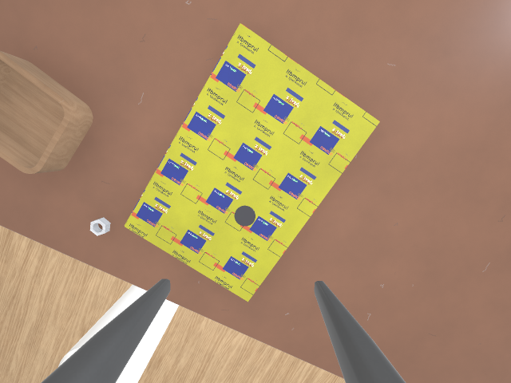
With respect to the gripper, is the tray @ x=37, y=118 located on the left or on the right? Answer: left
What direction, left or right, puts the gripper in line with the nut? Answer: left
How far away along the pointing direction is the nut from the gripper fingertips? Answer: 12.7 cm
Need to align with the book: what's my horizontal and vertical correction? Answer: right by 0.0 cm, up by 6.2 cm
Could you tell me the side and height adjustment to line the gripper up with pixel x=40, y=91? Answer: left by 20.7 cm, up by 12.8 cm
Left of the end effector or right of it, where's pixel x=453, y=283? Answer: right
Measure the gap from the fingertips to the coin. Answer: 11.4 cm
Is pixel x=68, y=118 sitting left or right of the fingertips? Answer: left
